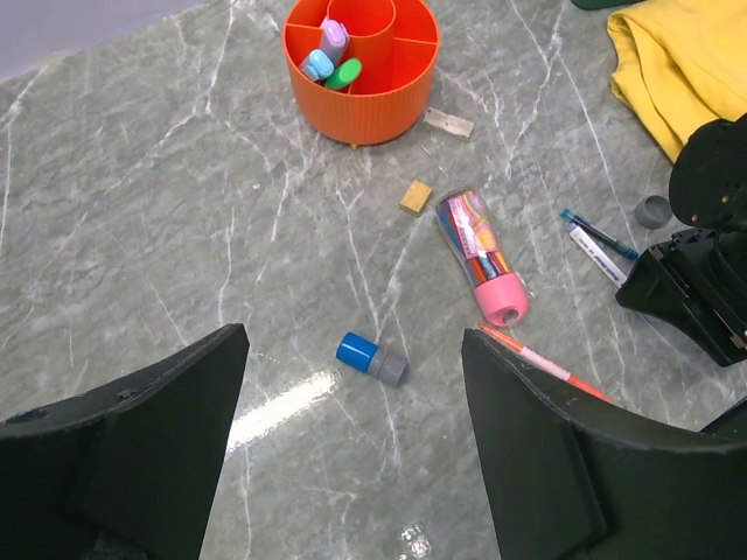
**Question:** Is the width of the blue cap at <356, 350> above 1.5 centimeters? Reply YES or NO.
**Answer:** YES

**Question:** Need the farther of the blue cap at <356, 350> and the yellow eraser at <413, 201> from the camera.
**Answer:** The more distant is the yellow eraser.

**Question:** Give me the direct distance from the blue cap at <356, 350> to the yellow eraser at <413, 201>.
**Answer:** Around 16.7 centimeters, point to point.

